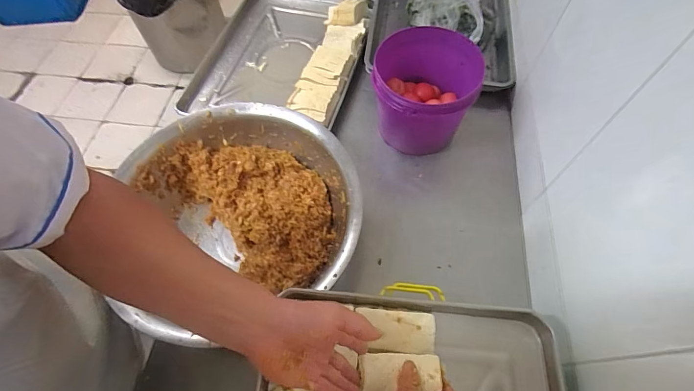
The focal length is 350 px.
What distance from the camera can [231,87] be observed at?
3.178 feet

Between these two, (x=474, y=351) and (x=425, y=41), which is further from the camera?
(x=425, y=41)

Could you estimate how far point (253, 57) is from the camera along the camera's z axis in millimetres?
1022

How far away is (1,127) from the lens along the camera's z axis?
0.950 feet

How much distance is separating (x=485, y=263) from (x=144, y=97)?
1947 mm

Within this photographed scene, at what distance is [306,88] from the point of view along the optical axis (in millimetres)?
915

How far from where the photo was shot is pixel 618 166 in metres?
0.556

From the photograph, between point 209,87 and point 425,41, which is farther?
point 209,87

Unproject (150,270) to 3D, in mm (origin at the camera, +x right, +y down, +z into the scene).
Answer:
(-198, 75, 355)

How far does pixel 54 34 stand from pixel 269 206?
222.9 cm

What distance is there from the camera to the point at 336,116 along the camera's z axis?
0.942m

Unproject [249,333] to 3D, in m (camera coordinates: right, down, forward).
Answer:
(-0.101, 0.143, 0.366)

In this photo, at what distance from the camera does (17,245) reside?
32.4 centimetres

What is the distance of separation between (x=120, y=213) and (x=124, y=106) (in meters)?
1.897

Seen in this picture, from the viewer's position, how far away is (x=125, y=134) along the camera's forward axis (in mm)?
1889

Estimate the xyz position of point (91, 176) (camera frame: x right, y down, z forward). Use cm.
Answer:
(-27.7, -2.0, 38.2)

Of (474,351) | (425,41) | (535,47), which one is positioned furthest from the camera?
(535,47)

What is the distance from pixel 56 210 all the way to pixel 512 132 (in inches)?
34.78

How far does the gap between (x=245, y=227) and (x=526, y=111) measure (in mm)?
714

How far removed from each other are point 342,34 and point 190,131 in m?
0.513

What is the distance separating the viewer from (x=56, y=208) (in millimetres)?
338

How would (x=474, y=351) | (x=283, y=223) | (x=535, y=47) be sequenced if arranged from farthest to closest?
(x=535, y=47) > (x=283, y=223) > (x=474, y=351)
